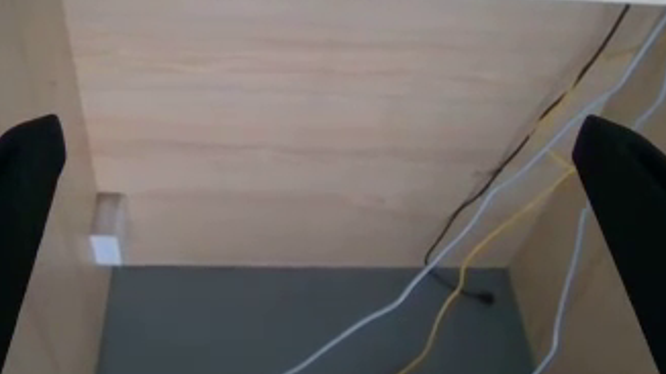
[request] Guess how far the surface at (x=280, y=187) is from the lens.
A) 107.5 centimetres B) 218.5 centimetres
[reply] A)
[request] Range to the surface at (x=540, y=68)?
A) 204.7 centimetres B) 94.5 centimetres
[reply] B)
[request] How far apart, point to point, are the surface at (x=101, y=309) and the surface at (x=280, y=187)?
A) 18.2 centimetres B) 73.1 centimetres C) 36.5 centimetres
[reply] C)
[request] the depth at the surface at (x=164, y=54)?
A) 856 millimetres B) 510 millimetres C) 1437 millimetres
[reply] A)
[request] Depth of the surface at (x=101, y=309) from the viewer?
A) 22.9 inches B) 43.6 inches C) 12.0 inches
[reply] B)
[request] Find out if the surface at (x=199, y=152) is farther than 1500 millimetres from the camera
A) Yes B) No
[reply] B)
